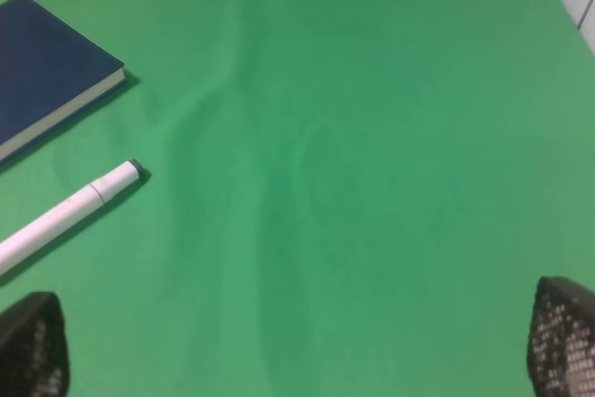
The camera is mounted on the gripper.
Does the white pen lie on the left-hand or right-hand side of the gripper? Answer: left
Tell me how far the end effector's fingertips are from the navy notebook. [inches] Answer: around 17.7 inches
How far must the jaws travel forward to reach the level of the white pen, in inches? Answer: around 9.6 inches
